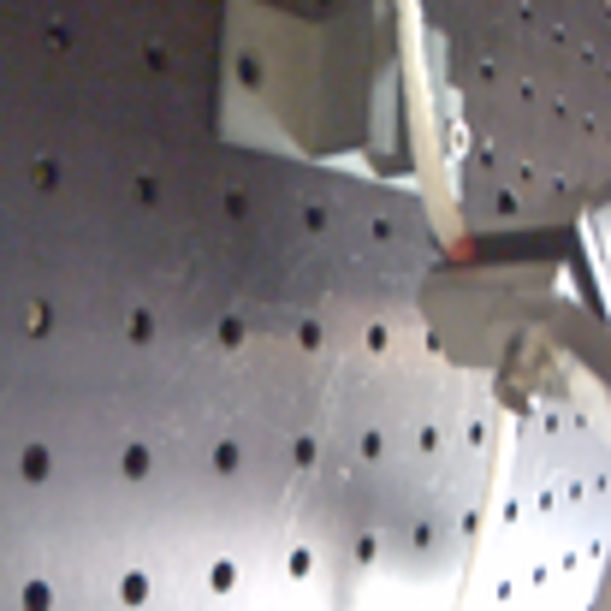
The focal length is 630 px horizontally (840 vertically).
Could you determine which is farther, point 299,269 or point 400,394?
point 400,394

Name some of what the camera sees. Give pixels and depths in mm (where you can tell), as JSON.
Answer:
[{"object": "cable", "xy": [406, 56]}, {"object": "fixture", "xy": [317, 86], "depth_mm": 165}]

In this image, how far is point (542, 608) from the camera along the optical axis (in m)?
0.246

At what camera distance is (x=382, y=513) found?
189mm

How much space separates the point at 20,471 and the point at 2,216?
43mm

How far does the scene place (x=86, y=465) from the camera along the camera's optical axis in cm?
13.7

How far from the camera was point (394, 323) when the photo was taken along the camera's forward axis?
189 mm

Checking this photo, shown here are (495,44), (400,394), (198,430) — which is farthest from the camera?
(495,44)

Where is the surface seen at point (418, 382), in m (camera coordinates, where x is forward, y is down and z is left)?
(0.196, 0.018, -0.036)

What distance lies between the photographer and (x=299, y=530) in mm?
172

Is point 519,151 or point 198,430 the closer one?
point 198,430

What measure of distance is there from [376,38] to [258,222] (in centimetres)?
4.7

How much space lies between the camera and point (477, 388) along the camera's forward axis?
0.700 feet

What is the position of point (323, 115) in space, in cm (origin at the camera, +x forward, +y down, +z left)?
(16.3, -3.8, -0.5)

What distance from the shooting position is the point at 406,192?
0.626 feet

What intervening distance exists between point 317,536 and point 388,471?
0.029 m

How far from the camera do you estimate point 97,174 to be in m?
0.137

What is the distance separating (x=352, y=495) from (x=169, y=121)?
0.315ft
